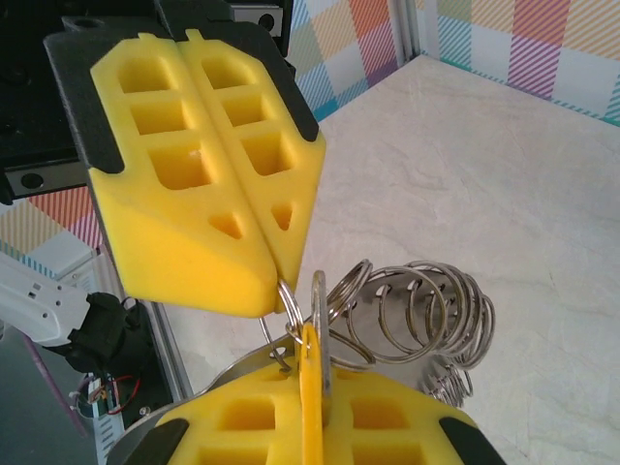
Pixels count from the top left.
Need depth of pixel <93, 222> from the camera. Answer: 74.1 cm
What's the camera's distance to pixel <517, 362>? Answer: 40.4 cm
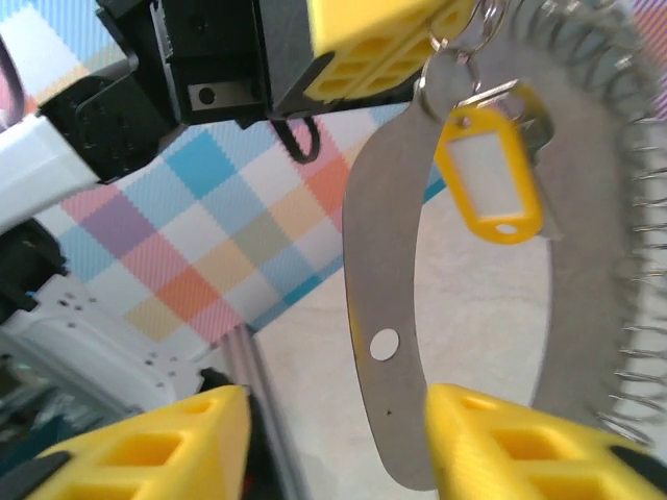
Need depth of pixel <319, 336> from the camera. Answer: 66.7 cm
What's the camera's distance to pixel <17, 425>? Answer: 106.8 cm
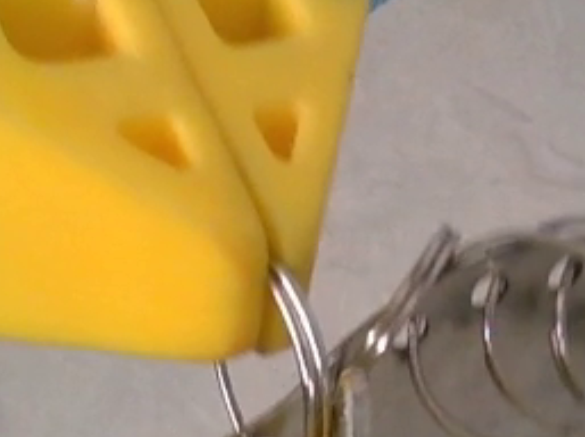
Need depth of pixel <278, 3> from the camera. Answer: 9.4 cm
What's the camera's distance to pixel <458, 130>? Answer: 67.7 cm
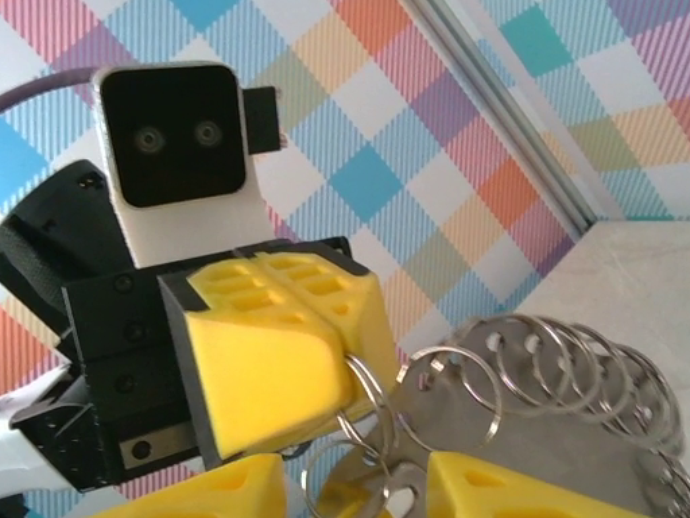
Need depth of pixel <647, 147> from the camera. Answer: 69.3 cm
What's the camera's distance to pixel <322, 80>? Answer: 77.9 cm
